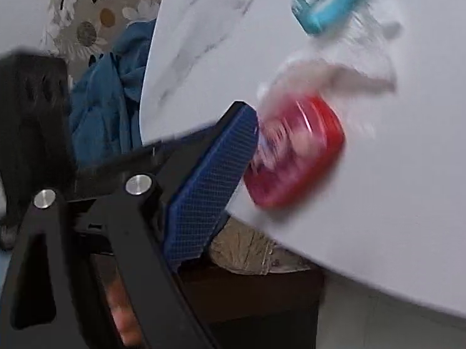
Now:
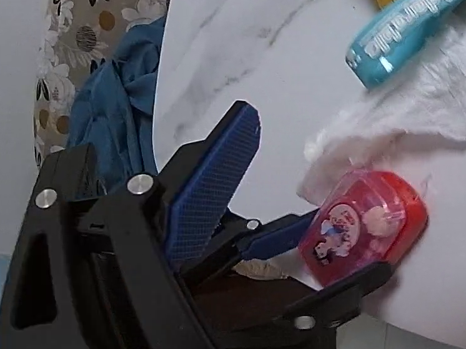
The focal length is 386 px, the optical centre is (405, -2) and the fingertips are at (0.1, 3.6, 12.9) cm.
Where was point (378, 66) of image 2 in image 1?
[314, 13]
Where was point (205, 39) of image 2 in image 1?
[192, 14]
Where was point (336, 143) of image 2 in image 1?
[280, 83]
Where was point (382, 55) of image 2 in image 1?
[317, 2]
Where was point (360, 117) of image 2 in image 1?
[301, 61]
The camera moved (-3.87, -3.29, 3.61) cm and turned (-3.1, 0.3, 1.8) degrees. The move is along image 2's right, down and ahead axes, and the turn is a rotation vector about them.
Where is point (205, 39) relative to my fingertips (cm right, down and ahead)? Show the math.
In image 1: (192, 14)
Lens distortion: significant, but it mostly cancels in the depth
Corrected for the turn = (192, 14) rotated by (3.1, -0.3, -1.8) degrees = (190, 0)
Disparity in y = 0 - 39 = -39 px
Pixels from centre = 0 - (-2) = 2 px
Depth = (focal length * move down - pixels from centre * move ahead) / disparity = (386 * (-3.29) - 2 * 3.61) / (-39) = (-1269.94 - 7.22) / (-39) = -1277.16 / (-39) = 32.7 cm
Right of the camera ~ -18.8 cm
Down from the camera ~ 3.8 cm
From the fingertips = (right, down, depth) - fingertips = (-18.8, 3.8, 32.7) - (0.1, 3.6, 12.9) = (-18.9, 0.2, 19.8) cm
Is that point where the fingertips would close? no
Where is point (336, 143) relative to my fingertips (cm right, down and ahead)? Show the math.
In image 1: (280, 83)
Lens distortion: significant, but it mostly cancels in the depth
Corrected for the turn = (280, 83) rotated by (3.1, -0.3, -1.8) degrees = (281, 65)
Disparity in y = 65 - 143 = -78 px
Pixels from centre = 65 - (-2) = 67 px
Depth = (focal length * move down - pixels from centre * move ahead) / disparity = (386 * (-3.29) - 67 * 3.61) / (-78) = (-1269.94 - 241.87) / (-78) = -1511.81 / (-78) = 19.4 cm
Right of the camera ~ -3.7 cm
Down from the camera ~ 7.8 cm
From the fingertips = (right, down, depth) - fingertips = (-3.7, 7.8, 19.4) - (0.1, 3.6, 12.9) = (-3.8, 4.2, 6.5) cm
Is that point where the fingertips would close? no
